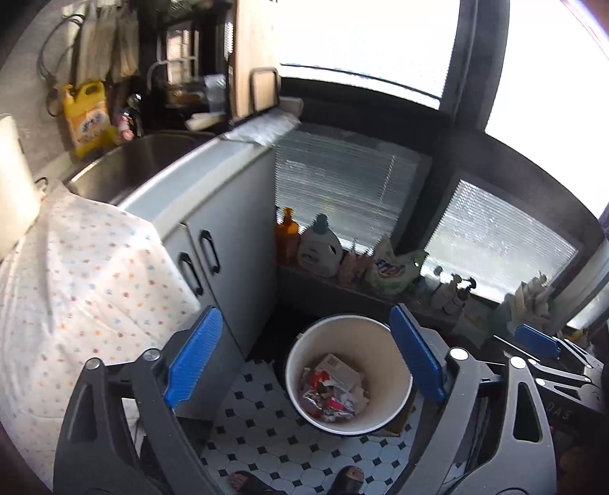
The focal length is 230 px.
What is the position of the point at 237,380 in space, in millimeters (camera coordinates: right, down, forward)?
(-308, 629, 913)

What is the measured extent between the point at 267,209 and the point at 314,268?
1.086ft

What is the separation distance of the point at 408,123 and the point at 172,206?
0.591 meters

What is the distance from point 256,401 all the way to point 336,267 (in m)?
0.695

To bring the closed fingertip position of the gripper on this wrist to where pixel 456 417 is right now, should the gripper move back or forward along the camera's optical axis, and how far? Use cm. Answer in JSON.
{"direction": "back", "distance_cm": 9.1}

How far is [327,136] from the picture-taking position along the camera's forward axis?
25.50 inches

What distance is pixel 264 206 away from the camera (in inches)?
24.63

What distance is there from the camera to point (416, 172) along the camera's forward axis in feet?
2.011

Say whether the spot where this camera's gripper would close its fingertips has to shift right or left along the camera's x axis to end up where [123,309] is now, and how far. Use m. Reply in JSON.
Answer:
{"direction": "left", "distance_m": 0.230}

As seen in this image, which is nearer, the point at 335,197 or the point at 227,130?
the point at 227,130

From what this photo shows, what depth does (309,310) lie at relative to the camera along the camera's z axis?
1.043 metres

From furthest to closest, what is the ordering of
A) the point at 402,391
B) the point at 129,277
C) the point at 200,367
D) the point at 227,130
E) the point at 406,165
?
1. the point at 406,165
2. the point at 227,130
3. the point at 402,391
4. the point at 129,277
5. the point at 200,367

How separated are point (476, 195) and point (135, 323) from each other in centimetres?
86.4

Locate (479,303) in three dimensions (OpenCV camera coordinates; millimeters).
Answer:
(785, 265, 807)

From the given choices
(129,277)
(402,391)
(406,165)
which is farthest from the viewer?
(406,165)

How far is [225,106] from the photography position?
1.377ft

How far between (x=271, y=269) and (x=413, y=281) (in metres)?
0.541

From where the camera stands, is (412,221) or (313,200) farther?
(313,200)

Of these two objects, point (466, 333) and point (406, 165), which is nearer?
point (406, 165)

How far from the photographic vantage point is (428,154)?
1.834 feet

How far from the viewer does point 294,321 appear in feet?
3.663

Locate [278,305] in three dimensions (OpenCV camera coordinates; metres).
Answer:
(-0.123, 0.298, 1.105)

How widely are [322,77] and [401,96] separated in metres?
0.229

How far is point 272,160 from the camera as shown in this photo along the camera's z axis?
22.47 inches

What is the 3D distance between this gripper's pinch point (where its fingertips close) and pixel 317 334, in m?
0.359

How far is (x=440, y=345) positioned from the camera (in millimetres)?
73

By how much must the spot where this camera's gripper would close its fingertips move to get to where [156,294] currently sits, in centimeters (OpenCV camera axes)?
(-21.1, 3.8, 15.0)
